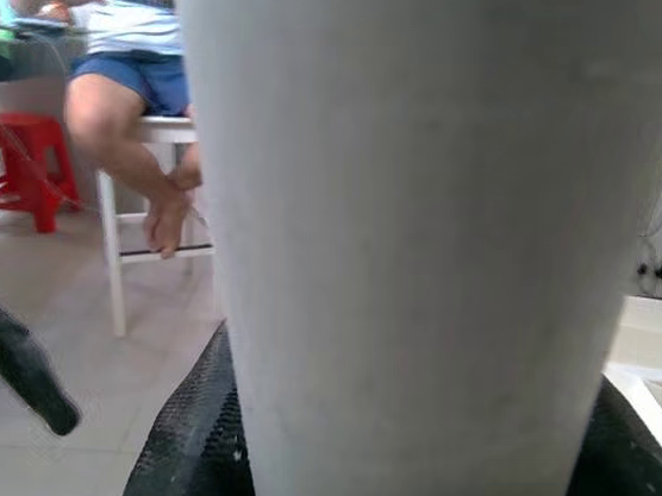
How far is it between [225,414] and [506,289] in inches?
1.49

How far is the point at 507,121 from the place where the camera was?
44 millimetres

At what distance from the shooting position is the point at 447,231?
4.9 cm

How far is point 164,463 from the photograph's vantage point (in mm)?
57

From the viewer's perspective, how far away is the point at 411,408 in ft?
0.189

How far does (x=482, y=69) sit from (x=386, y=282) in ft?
0.075

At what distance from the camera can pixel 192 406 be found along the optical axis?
0.063 m

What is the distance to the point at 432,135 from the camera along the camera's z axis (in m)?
0.045

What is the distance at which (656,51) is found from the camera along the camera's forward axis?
0.044m

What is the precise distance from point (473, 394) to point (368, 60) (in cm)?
3.9

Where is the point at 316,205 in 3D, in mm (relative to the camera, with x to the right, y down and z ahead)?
(-2, -4, 50)

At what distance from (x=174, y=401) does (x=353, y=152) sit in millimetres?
43

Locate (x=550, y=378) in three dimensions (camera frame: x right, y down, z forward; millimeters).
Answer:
(26, 16, 58)

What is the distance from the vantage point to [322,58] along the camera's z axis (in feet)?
0.146

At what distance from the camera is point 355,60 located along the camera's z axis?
4.4cm

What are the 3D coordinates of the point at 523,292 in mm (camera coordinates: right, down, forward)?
(20, 5, 51)
